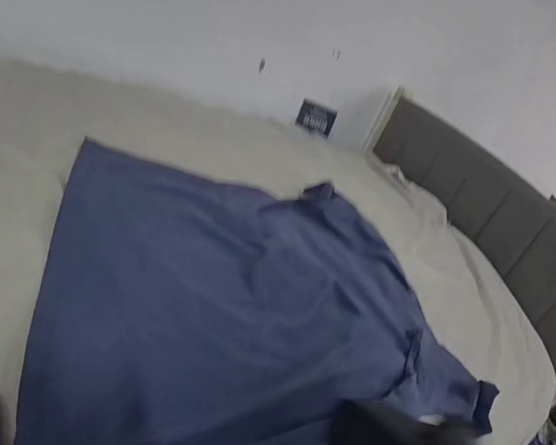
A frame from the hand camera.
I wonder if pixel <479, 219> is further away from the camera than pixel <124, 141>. Yes.
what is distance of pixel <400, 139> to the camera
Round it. It's roughly 140 centimetres from the lens.
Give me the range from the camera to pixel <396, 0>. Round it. It's about 128 centimetres away.
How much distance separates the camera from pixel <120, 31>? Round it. Close to 97 centimetres.
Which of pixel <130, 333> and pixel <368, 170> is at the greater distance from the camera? Pixel <368, 170> is the farther one.
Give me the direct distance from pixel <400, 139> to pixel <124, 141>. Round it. 112 centimetres
